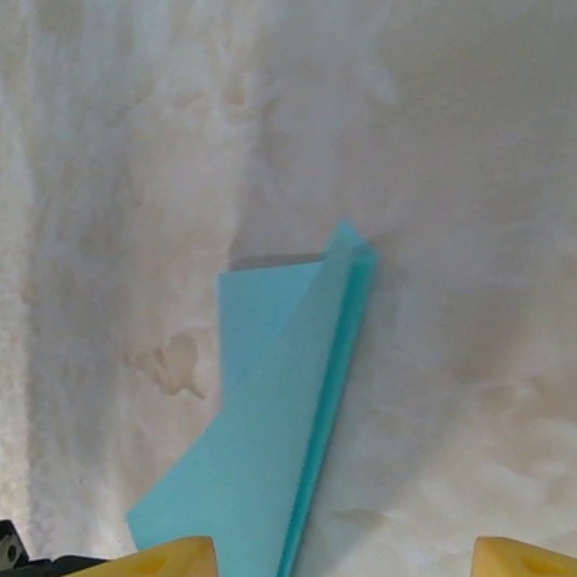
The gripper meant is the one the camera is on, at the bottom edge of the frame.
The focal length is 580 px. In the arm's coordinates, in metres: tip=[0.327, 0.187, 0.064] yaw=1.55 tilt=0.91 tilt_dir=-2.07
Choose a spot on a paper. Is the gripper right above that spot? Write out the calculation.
Paper: pixel (268, 492)
Where the gripper would land: (522, 493)
Gap right in the image ≈ -0.082 m
Gap up in the image ≈ -0.018 m
Image right, in the arm's axes = (cos(yaw), sin(yaw)) = (cos(1.55), sin(1.55)) = (0.021, 1.000)
Image up, in the arm's axes = (-sin(yaw), cos(yaw)) = (-1.000, 0.021)
Move = gap right × image right + gap up × image up = -0.082 × (0.021, 1.000) + (-0.018) × (-1.000, 0.021) = (0.016, -0.082) m
Goal = tip + move = (0.327, 0.187) + (0.016, -0.082) = (0.343, 0.105) m
Distance to move = √(0.016² + (-0.082)²) = 0.084 m
Lined up (within 0.02 m)? 0.084 ≥ 0.02, so no
